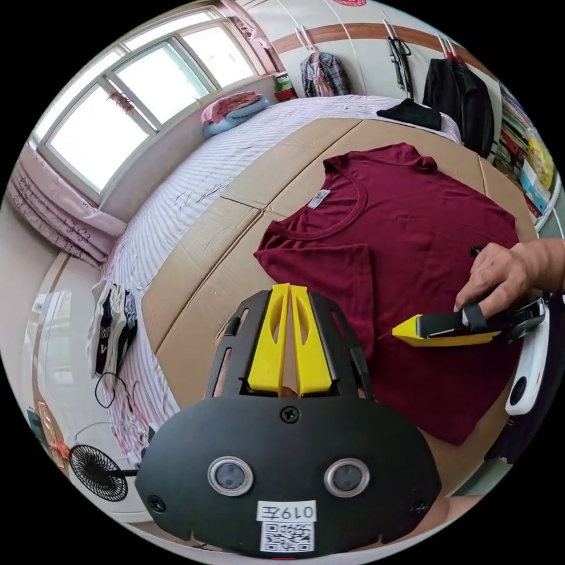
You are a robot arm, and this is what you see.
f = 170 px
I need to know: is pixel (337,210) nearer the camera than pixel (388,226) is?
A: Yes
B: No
B: No
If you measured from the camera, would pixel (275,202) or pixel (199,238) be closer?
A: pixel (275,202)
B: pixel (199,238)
A: pixel (275,202)
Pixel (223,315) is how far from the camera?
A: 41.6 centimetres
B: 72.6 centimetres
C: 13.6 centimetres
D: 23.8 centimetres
A: 41.6 centimetres
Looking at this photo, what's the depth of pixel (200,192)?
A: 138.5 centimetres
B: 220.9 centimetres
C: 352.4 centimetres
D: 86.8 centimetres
D: 86.8 centimetres
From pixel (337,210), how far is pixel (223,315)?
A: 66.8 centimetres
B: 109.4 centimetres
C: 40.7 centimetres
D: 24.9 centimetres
C: 40.7 centimetres
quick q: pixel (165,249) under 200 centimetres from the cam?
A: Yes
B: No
A: Yes
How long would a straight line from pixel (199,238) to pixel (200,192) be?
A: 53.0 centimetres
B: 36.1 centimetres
A: 53.0 centimetres
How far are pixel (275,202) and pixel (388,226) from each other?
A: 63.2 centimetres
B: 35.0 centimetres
B: 35.0 centimetres
